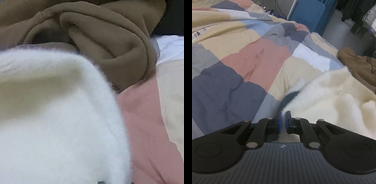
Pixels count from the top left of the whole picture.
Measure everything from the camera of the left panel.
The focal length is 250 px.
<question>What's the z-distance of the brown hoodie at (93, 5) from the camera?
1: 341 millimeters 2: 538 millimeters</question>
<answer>1: 341 millimeters</answer>
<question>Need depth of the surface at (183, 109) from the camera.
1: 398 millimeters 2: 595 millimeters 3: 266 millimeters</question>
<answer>3: 266 millimeters</answer>
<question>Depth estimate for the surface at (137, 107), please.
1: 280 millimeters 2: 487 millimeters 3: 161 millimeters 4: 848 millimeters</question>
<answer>1: 280 millimeters</answer>
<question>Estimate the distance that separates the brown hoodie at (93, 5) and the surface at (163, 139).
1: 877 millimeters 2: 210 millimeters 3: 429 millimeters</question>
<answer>2: 210 millimeters</answer>
